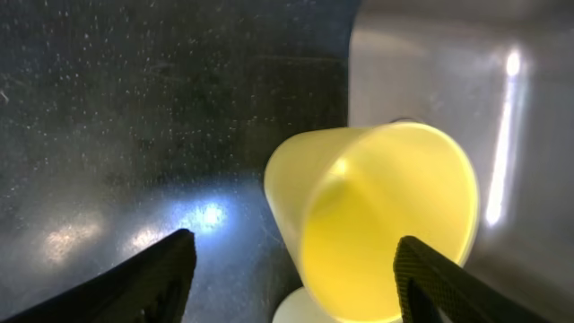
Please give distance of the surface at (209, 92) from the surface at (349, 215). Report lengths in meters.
Approximately 0.099 m.
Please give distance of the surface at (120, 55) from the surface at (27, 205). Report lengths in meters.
Approximately 0.082 m.
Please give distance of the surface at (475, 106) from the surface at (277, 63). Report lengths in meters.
Approximately 0.165 m.
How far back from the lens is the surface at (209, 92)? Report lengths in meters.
0.152 m.
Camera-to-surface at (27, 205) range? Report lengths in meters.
Roughly 0.132 m from the viewpoint.
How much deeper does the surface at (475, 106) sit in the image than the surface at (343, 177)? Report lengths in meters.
The gap is 0.058 m.
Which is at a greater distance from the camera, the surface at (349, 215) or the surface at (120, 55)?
That would be the surface at (349, 215).
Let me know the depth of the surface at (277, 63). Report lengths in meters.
I'd estimate 0.161 m.
